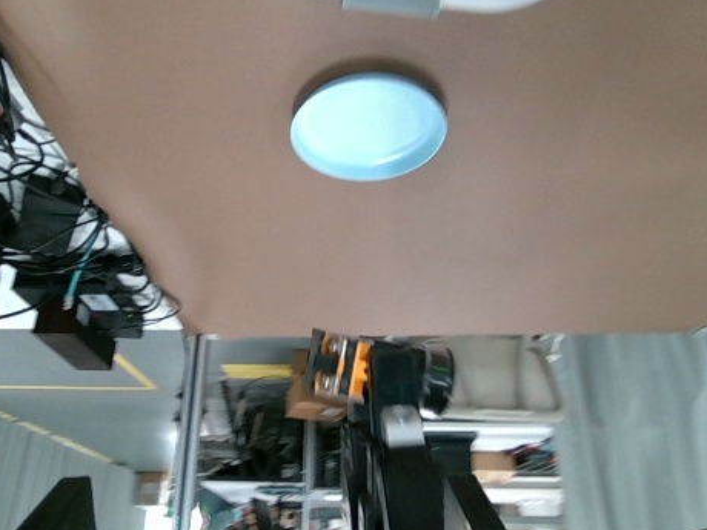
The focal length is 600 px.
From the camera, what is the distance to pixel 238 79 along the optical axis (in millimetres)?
666

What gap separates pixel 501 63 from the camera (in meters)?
0.66

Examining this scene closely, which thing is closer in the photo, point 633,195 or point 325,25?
point 325,25

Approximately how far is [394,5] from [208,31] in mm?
278

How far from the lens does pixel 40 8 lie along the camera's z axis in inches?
22.51

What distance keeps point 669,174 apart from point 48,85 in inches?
31.95

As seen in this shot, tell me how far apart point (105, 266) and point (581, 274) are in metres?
0.87

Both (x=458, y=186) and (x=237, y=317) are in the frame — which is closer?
(x=458, y=186)

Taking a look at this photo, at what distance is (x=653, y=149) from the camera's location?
0.80 m

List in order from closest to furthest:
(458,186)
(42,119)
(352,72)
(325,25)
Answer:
(325,25) < (352,72) < (42,119) < (458,186)

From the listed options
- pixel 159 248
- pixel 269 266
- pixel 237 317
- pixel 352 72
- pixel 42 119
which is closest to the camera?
pixel 352 72

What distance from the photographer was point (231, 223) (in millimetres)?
943

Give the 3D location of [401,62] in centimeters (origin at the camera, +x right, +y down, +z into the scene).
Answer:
(5.2, -22.1, 65.3)

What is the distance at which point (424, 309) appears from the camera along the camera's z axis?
127.1 centimetres

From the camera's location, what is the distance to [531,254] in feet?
3.46

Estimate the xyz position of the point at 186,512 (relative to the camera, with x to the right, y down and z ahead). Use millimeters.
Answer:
(-376, 558, 1306)

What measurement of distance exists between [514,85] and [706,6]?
188 mm

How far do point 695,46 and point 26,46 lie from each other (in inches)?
27.85

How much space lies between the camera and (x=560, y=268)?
1.10m

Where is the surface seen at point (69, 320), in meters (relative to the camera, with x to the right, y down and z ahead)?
(-0.534, 0.104, 1.078)

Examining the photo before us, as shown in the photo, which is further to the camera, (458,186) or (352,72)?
(458,186)

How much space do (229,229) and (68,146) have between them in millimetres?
285

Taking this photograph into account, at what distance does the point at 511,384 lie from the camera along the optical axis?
5.611 ft
